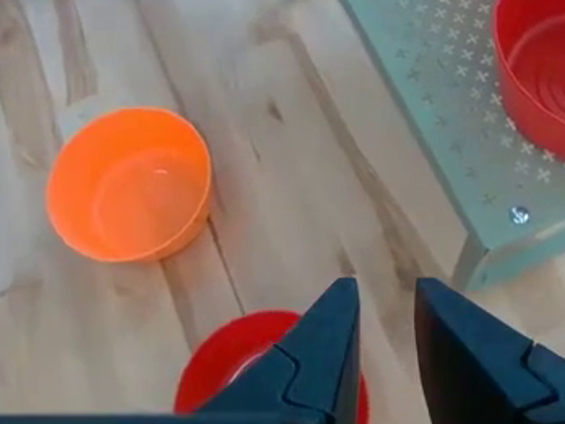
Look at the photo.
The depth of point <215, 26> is 49.2 centimetres.
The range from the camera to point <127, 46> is 50.0 centimetres.
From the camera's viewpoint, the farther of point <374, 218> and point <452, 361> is point <374, 218>.
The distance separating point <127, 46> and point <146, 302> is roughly 24.0 centimetres.
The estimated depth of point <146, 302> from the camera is 40.7 centimetres.
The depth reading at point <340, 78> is 45.2 centimetres.
